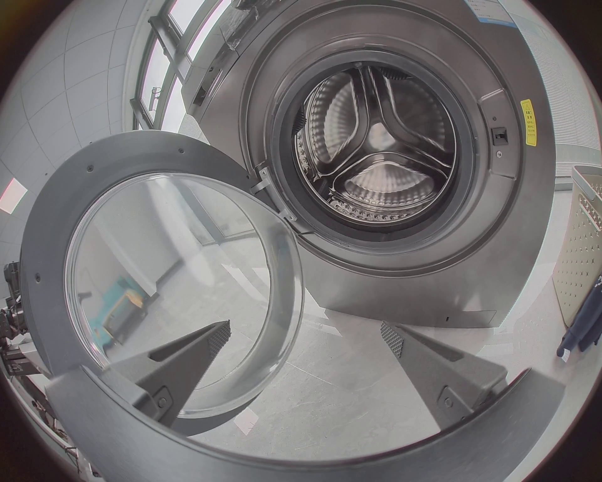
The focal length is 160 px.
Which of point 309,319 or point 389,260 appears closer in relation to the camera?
point 389,260

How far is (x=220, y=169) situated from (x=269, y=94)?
5.84 inches

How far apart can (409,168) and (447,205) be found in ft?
0.963

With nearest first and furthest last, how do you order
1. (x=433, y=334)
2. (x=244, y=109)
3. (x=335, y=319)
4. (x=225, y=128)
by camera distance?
(x=244, y=109), (x=225, y=128), (x=433, y=334), (x=335, y=319)

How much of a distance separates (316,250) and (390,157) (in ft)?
1.151

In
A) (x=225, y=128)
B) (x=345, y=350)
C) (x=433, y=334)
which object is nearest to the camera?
(x=225, y=128)

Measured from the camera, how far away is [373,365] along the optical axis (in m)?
0.366

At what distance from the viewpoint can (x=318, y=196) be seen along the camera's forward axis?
14.92 inches

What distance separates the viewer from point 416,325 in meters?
0.379

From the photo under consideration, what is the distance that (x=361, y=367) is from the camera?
0.375 m

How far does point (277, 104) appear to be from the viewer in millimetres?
206

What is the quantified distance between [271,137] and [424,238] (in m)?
0.306

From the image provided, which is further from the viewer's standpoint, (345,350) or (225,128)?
(345,350)

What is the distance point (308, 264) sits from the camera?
0.451m

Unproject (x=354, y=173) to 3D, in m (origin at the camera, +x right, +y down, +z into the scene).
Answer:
(0.175, -0.224, 0.506)

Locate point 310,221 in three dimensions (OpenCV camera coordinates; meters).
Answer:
(0.020, -0.042, 0.349)

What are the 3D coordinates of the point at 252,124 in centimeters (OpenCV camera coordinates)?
(-8.9, -21.3, 25.3)

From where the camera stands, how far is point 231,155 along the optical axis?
1.075ft

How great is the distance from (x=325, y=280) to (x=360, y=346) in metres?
0.241

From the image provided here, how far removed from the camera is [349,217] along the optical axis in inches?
14.60

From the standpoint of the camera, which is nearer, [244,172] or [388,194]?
[244,172]

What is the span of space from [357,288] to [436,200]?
275 mm

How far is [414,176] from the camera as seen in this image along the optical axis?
1.342ft
